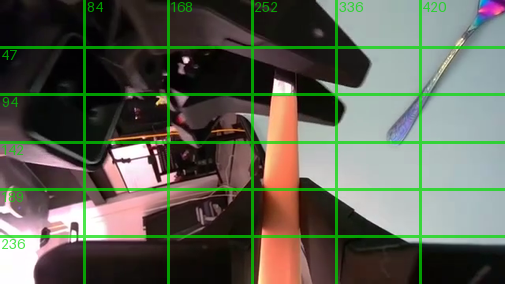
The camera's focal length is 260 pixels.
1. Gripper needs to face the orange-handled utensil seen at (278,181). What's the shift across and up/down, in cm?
0.2 cm to the left; 1.1 cm up
